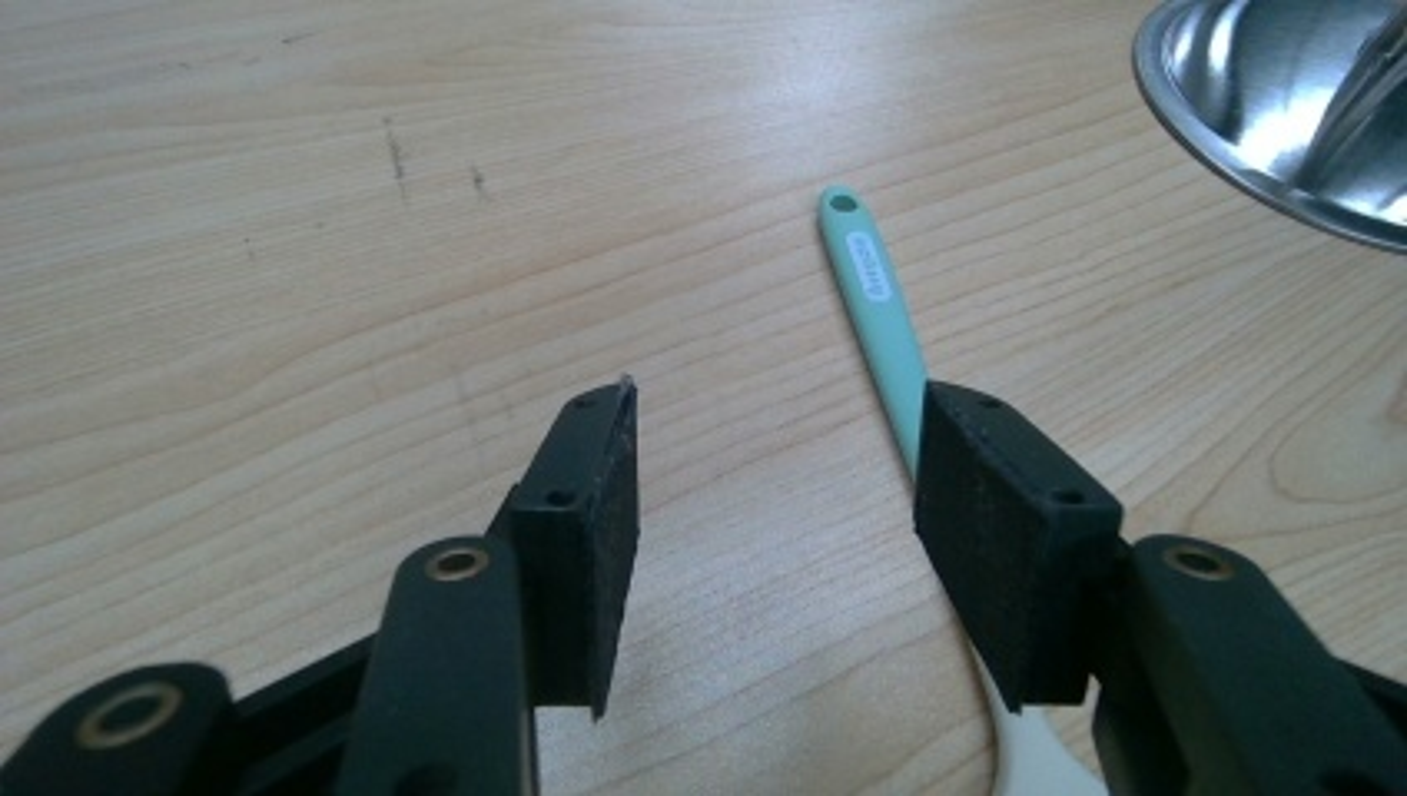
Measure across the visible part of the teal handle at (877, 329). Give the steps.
Physical span ≈ 1.3 cm
Edge pixels: (857, 337), (907, 319)
Apparent span = √((907 - 857)² + (337 - 319)²) = 53 px
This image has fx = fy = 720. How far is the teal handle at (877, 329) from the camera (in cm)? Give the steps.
Distance = focal length × physical span / apparent span = 720 × 1.3 / 53 = 17.7 cm
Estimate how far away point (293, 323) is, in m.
0.182
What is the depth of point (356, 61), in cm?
23.9
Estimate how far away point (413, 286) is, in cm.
18.9
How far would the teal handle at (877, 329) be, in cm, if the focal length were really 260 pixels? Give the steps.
Distance = focal length × physical span / apparent span = 260 × 1.3 / 53 = 6.4 cm
